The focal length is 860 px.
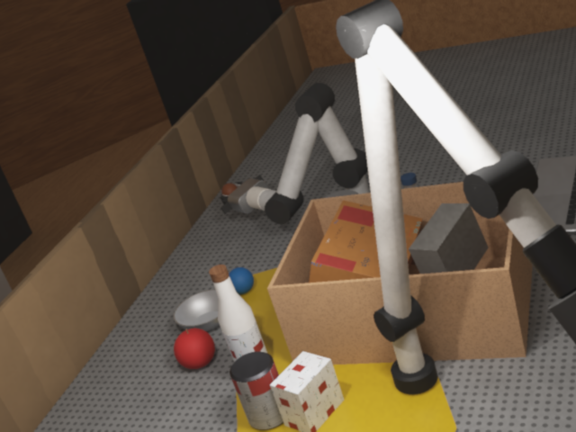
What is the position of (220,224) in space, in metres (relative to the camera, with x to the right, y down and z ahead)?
(-0.164, 0.021, 2.111)

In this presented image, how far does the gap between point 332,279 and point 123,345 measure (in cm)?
52.6

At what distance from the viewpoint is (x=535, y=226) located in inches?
35.95

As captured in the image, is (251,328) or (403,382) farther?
(251,328)

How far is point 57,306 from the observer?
1691mm

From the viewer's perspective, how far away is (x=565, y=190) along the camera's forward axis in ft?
5.820

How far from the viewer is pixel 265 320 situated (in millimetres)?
1687

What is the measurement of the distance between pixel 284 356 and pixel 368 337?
7.39 inches

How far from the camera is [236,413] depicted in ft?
4.812

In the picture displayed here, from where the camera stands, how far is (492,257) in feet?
5.417

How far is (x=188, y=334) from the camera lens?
1590mm

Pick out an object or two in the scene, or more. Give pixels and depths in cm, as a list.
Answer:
- can (256,389): 136.4 cm
- bottle (235,316): 145.0 cm
- box (307,392): 134.4 cm

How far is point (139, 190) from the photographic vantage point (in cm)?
197.8

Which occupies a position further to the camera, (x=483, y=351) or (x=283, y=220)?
(x=283, y=220)

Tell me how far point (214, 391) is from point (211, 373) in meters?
0.059

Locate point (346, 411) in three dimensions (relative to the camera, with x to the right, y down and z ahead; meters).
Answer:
(0.095, 0.315, 1.392)

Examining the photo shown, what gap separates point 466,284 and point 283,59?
1562 mm

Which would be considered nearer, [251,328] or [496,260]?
[251,328]
